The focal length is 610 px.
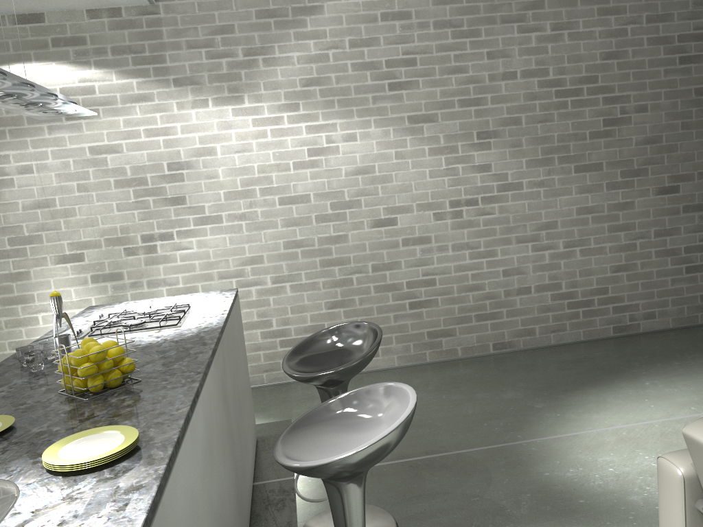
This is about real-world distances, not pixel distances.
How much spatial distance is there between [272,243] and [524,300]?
2.14 metres

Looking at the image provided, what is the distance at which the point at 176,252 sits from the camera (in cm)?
471

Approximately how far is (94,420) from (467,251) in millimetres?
3717

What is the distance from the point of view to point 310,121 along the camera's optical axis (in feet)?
15.4

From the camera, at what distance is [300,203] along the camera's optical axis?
4776mm

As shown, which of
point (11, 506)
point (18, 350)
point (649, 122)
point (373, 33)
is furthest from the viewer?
point (649, 122)

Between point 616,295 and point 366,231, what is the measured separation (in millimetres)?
2220

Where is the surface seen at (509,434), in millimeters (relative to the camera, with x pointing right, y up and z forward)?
(927, -1004, 3582)

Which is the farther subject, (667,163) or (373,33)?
(667,163)

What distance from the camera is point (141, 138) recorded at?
15.0ft

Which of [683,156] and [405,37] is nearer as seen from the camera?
[405,37]

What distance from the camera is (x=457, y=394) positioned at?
4.29 metres

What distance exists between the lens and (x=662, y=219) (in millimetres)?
5153

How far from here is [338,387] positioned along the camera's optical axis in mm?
2564

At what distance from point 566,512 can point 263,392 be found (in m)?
2.64

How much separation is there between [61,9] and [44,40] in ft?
0.84

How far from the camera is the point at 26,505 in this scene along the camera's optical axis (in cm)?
126

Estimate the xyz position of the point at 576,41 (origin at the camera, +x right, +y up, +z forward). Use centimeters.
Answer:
(180, 178, 488)

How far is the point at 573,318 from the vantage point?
5.17 m

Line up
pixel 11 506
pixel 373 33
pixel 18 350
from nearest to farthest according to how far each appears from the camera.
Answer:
pixel 11 506, pixel 18 350, pixel 373 33

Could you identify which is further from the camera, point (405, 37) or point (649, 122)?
point (649, 122)

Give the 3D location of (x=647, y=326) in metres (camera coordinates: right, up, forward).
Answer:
(2.56, -0.55, 5.26)

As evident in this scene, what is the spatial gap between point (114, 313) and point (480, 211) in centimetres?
298
